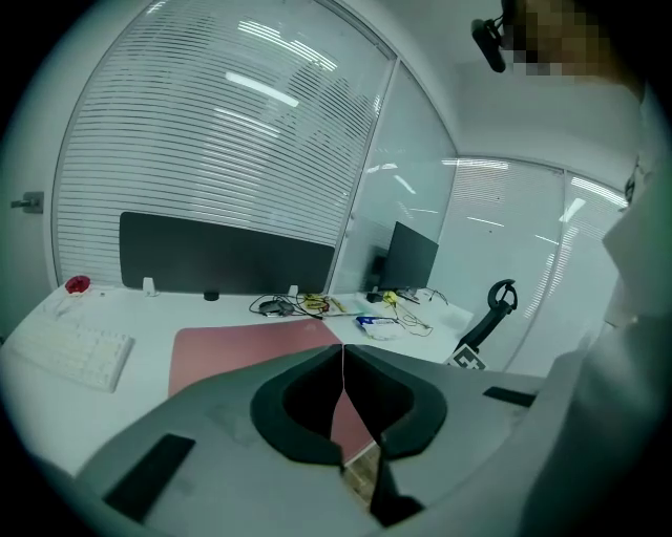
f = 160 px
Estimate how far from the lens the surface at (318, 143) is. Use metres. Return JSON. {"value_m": 0.533}
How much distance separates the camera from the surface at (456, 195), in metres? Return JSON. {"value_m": 1.342}
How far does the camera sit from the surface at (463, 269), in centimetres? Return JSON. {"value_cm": 129.6}
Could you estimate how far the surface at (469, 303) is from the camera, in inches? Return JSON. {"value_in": 48.1}
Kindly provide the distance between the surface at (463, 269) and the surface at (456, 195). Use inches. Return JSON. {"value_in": 30.3}
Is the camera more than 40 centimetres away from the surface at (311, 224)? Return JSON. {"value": true}
